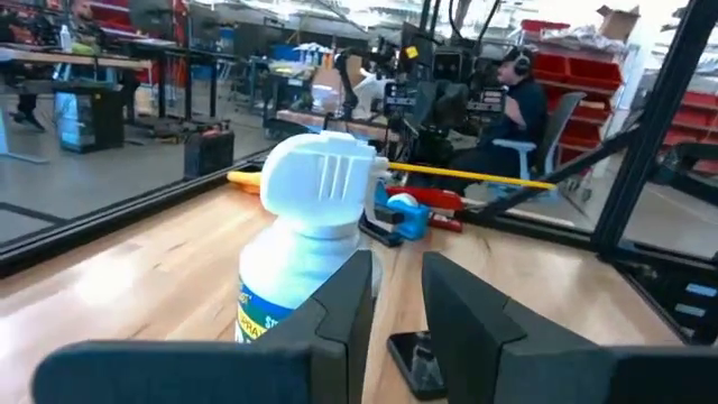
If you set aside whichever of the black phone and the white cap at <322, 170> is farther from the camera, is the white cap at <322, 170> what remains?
Yes
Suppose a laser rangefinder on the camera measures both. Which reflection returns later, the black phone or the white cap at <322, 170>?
The black phone
